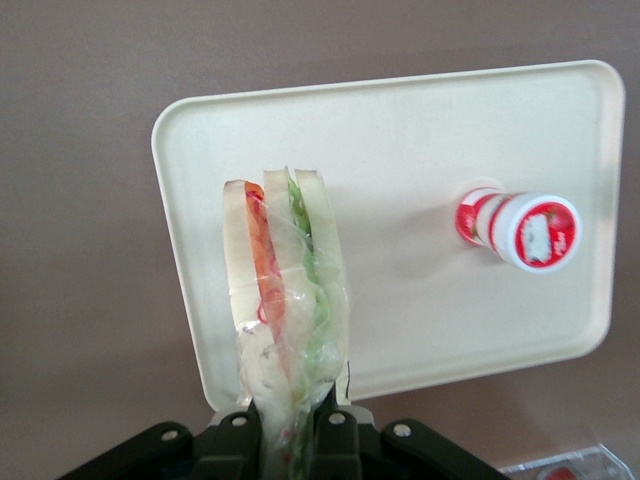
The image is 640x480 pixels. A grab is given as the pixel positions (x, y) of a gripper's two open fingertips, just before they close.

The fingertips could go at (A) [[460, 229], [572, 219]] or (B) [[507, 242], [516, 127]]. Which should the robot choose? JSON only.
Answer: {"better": "A", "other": "finger_hits_object"}

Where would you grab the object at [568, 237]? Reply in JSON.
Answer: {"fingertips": [[499, 275], [535, 178]]}

